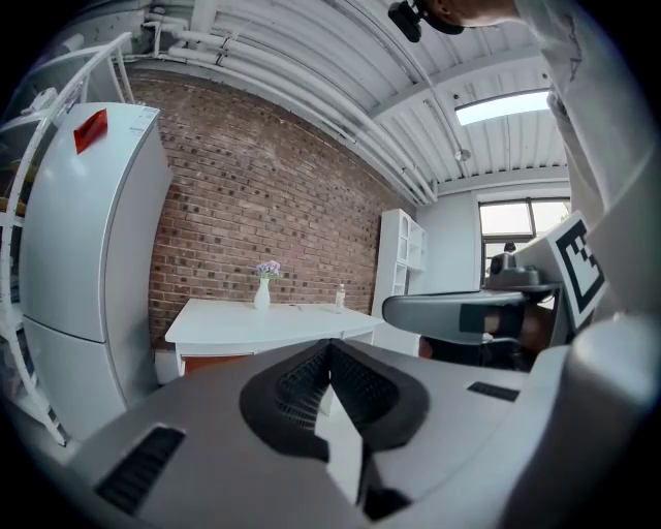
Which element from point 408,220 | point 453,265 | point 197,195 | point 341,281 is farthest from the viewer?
point 453,265

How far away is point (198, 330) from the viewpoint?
0.47 meters

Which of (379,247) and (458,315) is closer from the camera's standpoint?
(458,315)

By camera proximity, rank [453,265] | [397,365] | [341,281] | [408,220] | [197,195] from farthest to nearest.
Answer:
1. [453,265]
2. [408,220]
3. [341,281]
4. [197,195]
5. [397,365]

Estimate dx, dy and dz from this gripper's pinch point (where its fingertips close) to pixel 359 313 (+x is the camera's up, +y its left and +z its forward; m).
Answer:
(-0.349, -0.227, 1.101)

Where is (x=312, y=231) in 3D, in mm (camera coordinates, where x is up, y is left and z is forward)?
(282, 161, 1359)

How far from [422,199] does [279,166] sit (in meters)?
2.43

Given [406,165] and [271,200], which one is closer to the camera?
[271,200]

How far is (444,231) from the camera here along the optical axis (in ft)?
7.53

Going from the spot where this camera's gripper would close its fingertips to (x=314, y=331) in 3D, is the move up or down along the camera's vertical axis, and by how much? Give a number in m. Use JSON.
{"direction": "down", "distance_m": 0.278}

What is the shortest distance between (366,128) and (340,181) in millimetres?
675

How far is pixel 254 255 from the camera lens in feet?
3.49

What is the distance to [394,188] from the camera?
2227 millimetres

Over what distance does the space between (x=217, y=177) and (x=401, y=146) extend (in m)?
2.27

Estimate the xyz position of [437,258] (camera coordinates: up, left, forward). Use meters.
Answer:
(0.082, -1.794, 2.328)

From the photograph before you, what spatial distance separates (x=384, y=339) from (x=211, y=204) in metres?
2.03

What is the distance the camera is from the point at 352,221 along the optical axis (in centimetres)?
166.3

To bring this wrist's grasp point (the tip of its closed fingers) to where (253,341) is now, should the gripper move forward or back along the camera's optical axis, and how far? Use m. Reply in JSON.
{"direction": "forward", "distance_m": 0.403}

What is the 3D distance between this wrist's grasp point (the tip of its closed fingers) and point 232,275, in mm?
1101

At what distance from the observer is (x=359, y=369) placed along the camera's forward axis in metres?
0.07

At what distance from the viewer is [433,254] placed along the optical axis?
238.9 cm

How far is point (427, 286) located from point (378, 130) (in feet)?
7.75

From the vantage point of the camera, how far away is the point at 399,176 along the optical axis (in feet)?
6.70

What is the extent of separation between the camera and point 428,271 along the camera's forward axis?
2.41 m

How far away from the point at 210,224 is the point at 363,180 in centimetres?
167.8

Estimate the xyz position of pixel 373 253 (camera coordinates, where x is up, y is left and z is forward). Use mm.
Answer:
(125, -530, 1895)

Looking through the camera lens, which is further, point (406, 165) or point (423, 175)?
point (423, 175)
